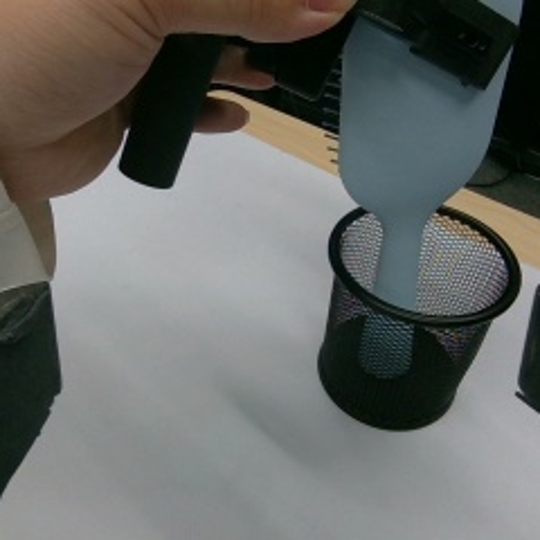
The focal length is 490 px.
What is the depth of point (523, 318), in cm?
33.3
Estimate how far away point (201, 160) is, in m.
0.491
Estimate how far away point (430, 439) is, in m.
0.269
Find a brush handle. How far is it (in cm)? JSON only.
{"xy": [174, 86], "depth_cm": 18.0}
